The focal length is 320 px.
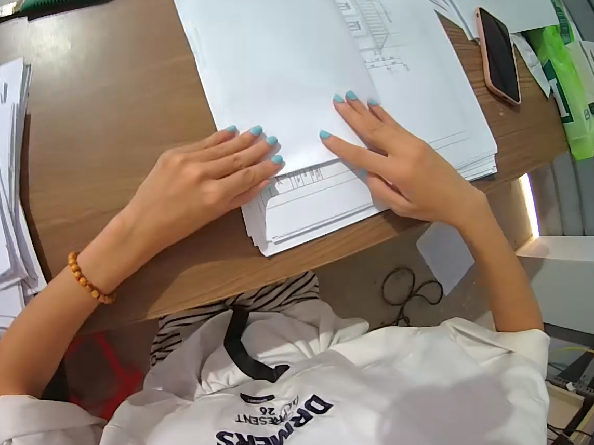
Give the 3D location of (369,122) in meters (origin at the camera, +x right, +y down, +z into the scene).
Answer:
(0.070, -0.092, 0.286)

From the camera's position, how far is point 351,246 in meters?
0.305

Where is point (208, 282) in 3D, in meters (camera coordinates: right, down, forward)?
(-0.076, 0.053, 0.269)

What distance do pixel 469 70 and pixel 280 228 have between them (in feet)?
1.081

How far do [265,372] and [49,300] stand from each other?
0.264 metres

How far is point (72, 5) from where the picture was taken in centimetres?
22.4

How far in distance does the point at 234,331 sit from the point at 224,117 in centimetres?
29.7

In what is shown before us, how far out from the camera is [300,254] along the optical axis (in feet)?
0.950

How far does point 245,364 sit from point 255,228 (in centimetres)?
19.8

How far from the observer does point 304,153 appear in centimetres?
28.3

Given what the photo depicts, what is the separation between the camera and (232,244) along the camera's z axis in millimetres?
273

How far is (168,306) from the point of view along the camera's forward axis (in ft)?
0.862

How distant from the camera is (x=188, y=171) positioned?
21.0 cm

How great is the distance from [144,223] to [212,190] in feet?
0.192

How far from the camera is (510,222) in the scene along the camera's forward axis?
55.06 inches

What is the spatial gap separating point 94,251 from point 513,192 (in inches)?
67.62

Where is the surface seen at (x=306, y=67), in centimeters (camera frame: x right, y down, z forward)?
(1.3, -14.5, 28.0)

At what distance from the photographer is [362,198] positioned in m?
0.302
